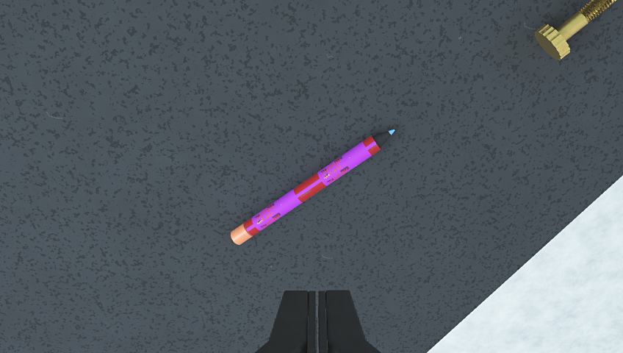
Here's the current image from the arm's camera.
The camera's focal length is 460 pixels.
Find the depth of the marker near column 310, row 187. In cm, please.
32.9

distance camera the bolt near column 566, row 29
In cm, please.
28.6

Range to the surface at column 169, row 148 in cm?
31.6

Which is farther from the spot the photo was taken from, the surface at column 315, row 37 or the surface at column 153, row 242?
surface at column 153, row 242

